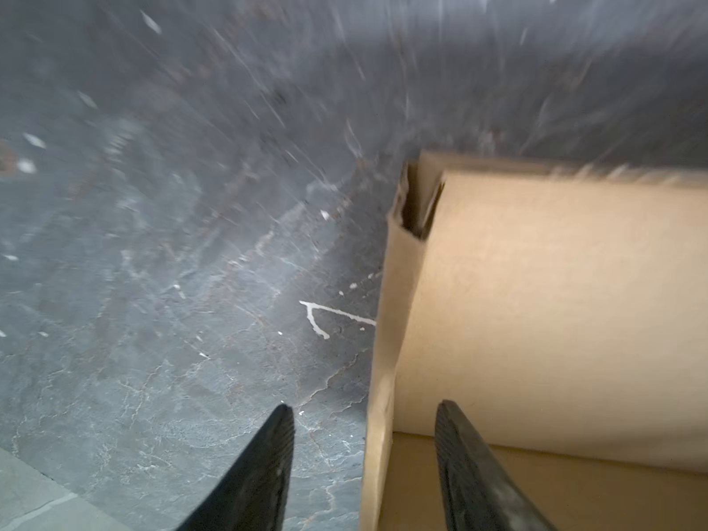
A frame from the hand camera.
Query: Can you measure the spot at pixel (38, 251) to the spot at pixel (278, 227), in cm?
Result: I'd say 12.6 centimeters.
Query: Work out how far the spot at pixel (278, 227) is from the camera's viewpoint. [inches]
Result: About 5.0 inches from the camera.
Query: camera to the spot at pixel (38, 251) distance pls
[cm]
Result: I'd estimate 15.2 centimeters.
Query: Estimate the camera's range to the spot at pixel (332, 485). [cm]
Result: Depth: 24.1 centimeters.
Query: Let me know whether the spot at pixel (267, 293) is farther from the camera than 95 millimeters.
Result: yes
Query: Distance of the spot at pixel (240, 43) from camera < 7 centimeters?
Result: no
